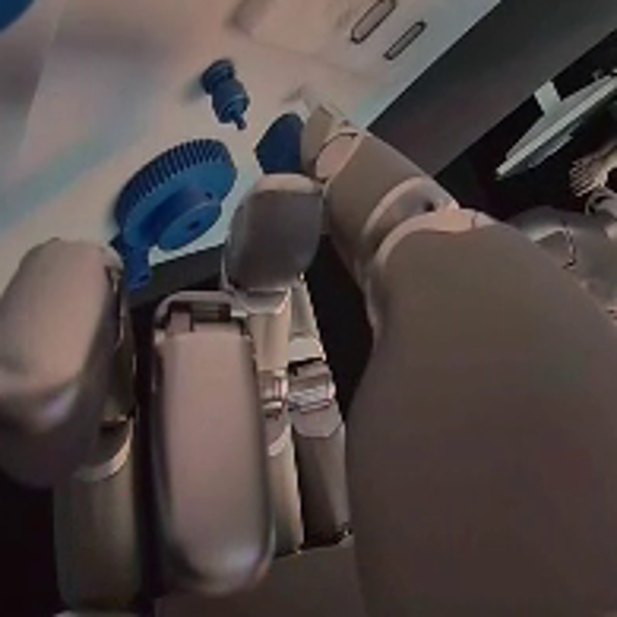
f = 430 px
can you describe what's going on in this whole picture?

a grey robot hand with jointed fingers fills most of the view, reaching toward a pale work surface. a few blue parts sit on the surface, including a toothed wheel and a small stepped, shaft-like piece. the background off to the right is dark, with a white panel and part of what looks like more robot hardware.

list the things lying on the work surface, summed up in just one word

parts

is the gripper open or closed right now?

partly open, fingers curled

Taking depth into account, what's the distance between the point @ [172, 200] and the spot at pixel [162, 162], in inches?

distance from the point @ [172, 200] to the spot at pixel [162, 162] is roughly 0.6 inches

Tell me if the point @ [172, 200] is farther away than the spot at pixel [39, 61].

Yes

